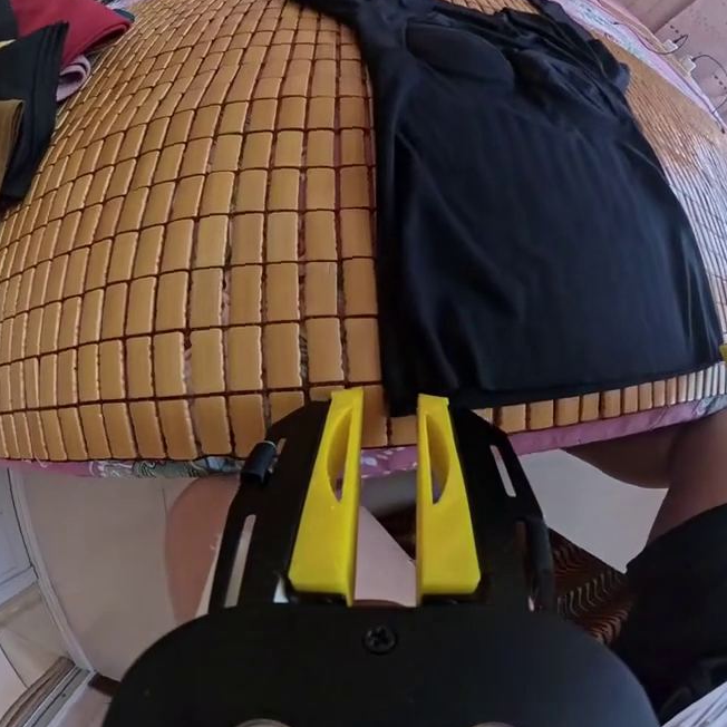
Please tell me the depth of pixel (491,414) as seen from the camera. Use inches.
I'd say 7.9 inches.
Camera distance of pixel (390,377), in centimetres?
Maybe 19.2 centimetres.
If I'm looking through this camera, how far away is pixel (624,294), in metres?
Its depth is about 0.213 metres.
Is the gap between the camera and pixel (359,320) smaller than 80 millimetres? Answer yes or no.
no
